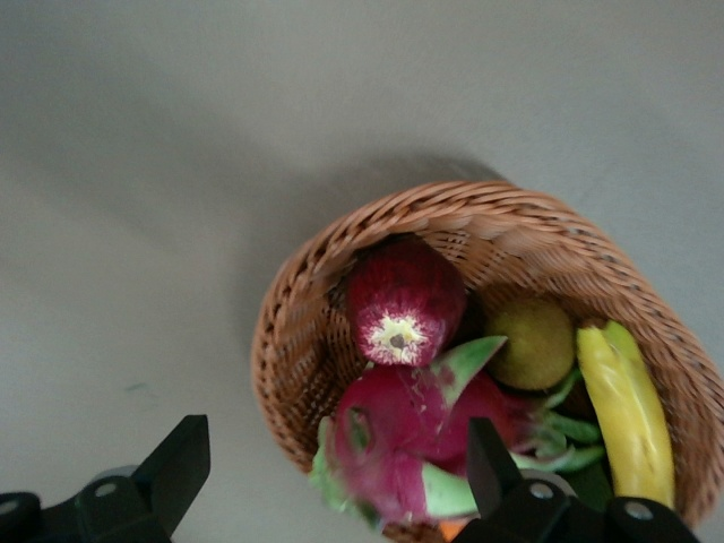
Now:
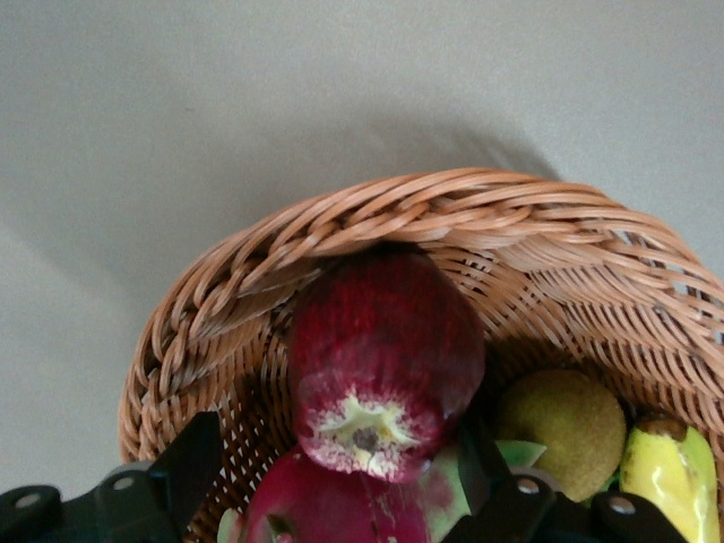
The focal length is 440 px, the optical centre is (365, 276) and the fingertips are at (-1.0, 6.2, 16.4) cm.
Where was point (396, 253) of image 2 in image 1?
[401, 240]
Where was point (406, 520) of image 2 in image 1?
[430, 395]
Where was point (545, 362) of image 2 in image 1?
[517, 298]
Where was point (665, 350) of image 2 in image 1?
[581, 272]
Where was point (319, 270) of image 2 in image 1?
[356, 259]
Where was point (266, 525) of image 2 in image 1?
[349, 412]
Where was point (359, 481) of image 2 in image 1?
[398, 379]
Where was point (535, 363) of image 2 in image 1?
[509, 299]
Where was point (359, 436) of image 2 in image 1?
[393, 340]
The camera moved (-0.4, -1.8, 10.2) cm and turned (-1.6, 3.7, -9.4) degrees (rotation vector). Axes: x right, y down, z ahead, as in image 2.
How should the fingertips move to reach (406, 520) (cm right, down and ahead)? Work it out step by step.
In image 1: (430, 395)
Lens distortion: small
With the camera's turn undone = (430, 395) rotated by (1.6, -3.7, 9.4) degrees = (382, 388)
Disparity in y = 388 − 520 = -132 px
Pixels from centre = 388 − 276 = 112 px
Depth = (focal length × move down − pixels from centre × move ahead) / disparity = (440 × (-1.8) − 112 × 10.2) / (-132) = (-792 − 1142.4) / (-132) = -1934.4 / (-132) = 14.7 cm
Right of the camera = (x − centre x) × depth / focal length = (406 − 365) × 14.7 / 440 = 1.4 cm
Down from the camera = (y − centre y) × depth / focal length = (520 − 276) × 14.7 / 440 = 8.2 cm
From the fingertips = (right, down, depth) − fingertips = (1.4, 8.2, 14.7) − (-1.0, 6.2, 16.4) = (2.4, 2.0, -1.7) cm
Between the fingers? no
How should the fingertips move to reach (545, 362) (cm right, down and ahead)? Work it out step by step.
In image 1: (517, 298)
Lens distortion: small
With the camera's turn undone = (517, 298) rotated by (1.6, -3.7, 9.4) degrees = (481, 307)
Disparity in x = 481 − 545 = -64 px
Pixels from centre = 481 − 365 = 116 px
Depth = (focal length × move right − pixels from centre × move ahead) / disparity = (440 × (-0.4) − 116 × 10.2) / (-64) = (-176 − 1183.2) / (-64) = -1359.2 / (-64) = 21.2 cm
Right of the camera = (x − centre x) × depth / focal length = (545 − 365) × 21.2 / 440 = 8.7 cm
Down from the camera = (y − centre y) × depth / focal length = (362 − 276) × 21.2 / 440 = 4.1 cm
From the fingertips = (right, down, depth) − fingertips = (8.7, 4.1, 21.2) − (-1.0, 6.2, 16.4) = (9.7, -2.1, 4.8) cm
Between the fingers? no
